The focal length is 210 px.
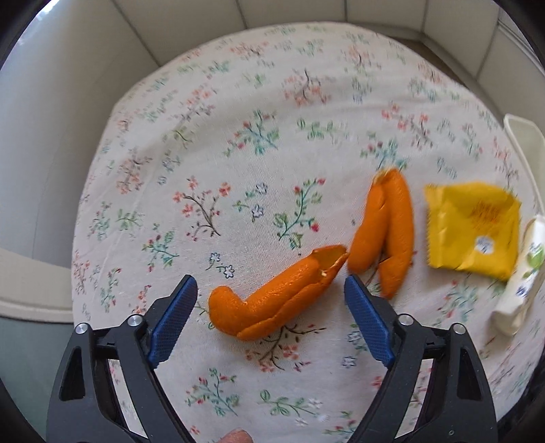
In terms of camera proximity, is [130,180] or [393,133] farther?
[130,180]

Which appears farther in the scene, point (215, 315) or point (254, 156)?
point (254, 156)

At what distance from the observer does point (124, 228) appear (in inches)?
6.80

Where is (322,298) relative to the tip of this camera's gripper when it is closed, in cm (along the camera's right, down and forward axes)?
(3.2, 1.3, -0.6)

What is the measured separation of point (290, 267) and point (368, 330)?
56mm

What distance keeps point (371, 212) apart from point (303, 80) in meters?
0.148

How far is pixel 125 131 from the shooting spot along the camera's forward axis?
216 mm

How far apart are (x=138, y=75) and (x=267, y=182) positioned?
770 mm

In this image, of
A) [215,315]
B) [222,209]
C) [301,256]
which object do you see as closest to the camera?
[215,315]

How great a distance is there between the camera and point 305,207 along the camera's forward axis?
0.473 feet

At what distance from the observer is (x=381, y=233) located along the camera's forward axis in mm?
114

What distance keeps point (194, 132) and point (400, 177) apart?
17.9 centimetres

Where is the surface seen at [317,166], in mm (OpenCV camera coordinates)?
(34, -43, 151)

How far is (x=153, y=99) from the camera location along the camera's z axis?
217mm

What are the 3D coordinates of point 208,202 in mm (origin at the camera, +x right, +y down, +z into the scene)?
(-50, -16, 160)

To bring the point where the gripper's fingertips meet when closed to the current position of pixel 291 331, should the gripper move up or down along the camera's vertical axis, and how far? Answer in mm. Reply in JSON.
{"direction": "down", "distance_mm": 35}

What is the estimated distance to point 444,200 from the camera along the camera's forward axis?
0.111 metres

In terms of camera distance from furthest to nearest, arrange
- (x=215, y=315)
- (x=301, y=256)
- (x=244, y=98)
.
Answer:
1. (x=244, y=98)
2. (x=301, y=256)
3. (x=215, y=315)

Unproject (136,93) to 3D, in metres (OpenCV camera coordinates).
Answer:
(-0.227, -0.217, 0.247)

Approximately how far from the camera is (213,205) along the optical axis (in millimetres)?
159

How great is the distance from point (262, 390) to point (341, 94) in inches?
10.01

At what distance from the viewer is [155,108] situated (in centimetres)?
20.6

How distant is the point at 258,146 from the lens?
6.54 inches

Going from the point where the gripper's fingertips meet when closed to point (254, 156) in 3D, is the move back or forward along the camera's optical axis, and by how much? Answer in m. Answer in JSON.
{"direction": "forward", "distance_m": 0.033}

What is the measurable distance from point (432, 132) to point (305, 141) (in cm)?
12.5

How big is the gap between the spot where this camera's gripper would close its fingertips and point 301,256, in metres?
0.024

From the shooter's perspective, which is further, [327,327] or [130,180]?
[130,180]
